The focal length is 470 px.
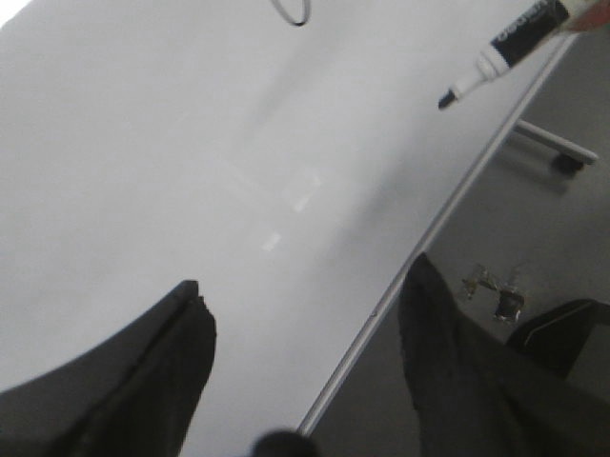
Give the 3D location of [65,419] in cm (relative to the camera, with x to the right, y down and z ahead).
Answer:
(-3.1, 2.7, 6.1)

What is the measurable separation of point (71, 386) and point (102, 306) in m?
0.254

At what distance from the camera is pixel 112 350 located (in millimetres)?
80

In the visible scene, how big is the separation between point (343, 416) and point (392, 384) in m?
0.132

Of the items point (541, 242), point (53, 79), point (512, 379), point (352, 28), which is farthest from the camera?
point (541, 242)

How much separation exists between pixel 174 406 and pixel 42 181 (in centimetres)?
22.2

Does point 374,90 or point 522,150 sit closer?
point 374,90

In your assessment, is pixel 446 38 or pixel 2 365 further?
pixel 446 38

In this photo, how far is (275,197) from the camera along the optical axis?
0.357 metres

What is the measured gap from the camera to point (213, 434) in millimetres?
371

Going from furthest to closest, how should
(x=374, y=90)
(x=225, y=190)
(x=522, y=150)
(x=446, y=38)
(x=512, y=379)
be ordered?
(x=522, y=150) → (x=446, y=38) → (x=374, y=90) → (x=225, y=190) → (x=512, y=379)

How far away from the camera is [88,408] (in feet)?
0.207

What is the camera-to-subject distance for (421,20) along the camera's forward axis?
0.398 m

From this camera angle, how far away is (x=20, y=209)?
26.3 centimetres

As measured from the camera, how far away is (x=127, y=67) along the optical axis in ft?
0.907

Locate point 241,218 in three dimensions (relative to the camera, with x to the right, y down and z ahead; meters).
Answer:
(-0.047, 0.008, 0.343)

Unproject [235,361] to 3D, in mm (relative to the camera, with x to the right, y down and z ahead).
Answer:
(-55, 121, 369)

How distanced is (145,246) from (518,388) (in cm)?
27.4

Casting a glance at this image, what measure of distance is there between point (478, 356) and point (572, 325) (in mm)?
1014

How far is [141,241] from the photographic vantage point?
0.306m

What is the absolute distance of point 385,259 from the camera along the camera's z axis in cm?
44.5

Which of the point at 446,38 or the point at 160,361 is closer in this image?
the point at 160,361

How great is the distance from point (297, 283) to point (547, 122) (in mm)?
1089
